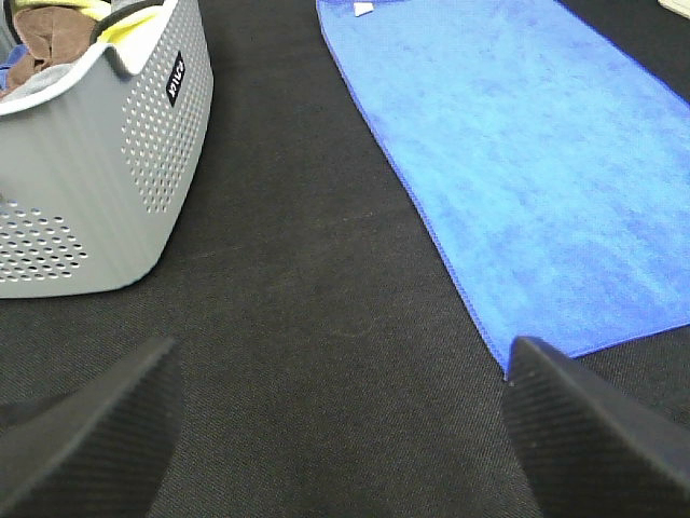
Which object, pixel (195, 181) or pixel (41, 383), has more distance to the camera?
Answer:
Pixel (195, 181) is farther.
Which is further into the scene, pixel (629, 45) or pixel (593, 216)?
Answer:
The farther one is pixel (629, 45).
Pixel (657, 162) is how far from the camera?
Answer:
About 0.522 meters.
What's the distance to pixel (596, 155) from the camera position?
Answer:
Roughly 0.530 meters.
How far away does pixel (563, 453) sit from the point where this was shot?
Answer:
The depth is 0.095 meters.
